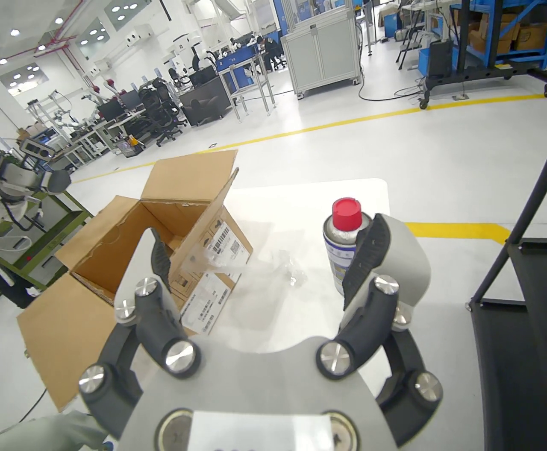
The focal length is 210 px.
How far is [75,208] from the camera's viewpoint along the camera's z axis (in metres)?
1.654

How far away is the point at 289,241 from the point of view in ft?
1.615

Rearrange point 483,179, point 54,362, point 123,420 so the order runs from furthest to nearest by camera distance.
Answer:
point 483,179 → point 54,362 → point 123,420

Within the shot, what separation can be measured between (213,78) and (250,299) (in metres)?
5.103

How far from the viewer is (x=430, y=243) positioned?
1.017m

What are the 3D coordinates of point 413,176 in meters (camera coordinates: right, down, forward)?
(1.092, -0.315, 1.453)

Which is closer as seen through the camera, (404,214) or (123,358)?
(123,358)

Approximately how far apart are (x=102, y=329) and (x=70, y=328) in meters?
0.068

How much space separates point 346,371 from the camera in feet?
0.176

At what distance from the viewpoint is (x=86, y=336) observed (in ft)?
0.904

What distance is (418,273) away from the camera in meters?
0.076

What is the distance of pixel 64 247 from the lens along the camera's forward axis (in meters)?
0.496

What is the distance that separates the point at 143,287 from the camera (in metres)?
0.080

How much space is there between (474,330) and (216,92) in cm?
525.4

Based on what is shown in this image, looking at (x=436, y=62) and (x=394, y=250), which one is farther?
(x=436, y=62)

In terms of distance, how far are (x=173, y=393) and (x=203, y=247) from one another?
321 millimetres

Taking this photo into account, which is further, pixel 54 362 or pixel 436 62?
pixel 436 62

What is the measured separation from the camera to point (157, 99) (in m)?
4.356

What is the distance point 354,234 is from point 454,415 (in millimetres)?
866

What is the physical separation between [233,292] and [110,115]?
6024 millimetres

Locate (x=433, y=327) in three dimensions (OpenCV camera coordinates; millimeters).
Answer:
(674, 439, 762)

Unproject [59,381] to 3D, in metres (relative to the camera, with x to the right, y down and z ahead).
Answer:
(-0.261, 0.207, 0.228)

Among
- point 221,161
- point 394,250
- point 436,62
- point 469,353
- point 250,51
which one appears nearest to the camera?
point 394,250
